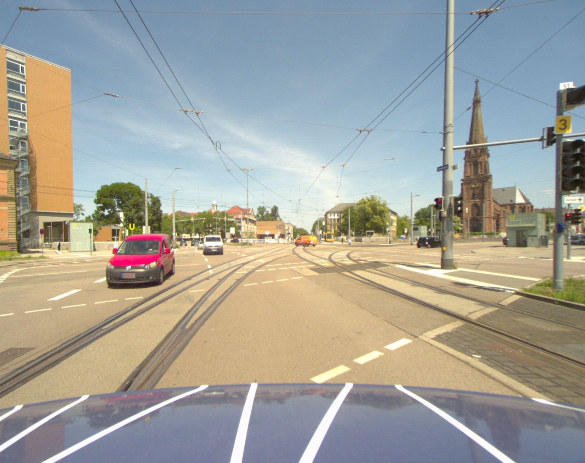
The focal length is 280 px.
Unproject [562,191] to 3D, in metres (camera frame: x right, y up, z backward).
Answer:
(5.72, 0.84, -7.04)

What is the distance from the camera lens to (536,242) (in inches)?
1513

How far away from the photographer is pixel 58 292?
8.23 meters

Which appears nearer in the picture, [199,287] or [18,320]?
[18,320]

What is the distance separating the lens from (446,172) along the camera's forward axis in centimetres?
1329

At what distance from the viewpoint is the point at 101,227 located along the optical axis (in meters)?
59.1

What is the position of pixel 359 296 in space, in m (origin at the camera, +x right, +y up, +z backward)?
(1.75, -1.80, -8.05)

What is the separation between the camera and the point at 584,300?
7.37 metres

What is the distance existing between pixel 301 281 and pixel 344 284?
62.3 inches

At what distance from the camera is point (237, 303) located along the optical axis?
23.6ft

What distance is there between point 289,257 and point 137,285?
645 inches

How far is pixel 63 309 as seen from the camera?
628 centimetres

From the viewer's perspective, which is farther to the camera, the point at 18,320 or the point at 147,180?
the point at 147,180

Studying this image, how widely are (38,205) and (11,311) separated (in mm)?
62217

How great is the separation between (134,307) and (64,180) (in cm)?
6564

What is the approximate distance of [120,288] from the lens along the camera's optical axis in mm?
8937

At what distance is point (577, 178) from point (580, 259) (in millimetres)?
20558

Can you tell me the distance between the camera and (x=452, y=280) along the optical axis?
10.8 m

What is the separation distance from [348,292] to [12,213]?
3903cm

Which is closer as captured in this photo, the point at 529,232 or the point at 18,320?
the point at 18,320

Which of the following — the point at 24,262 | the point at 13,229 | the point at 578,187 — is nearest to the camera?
the point at 578,187

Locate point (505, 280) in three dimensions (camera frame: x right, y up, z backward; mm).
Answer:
(7196, -1731, -10824)

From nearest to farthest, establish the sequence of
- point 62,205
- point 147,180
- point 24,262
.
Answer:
point 24,262
point 147,180
point 62,205
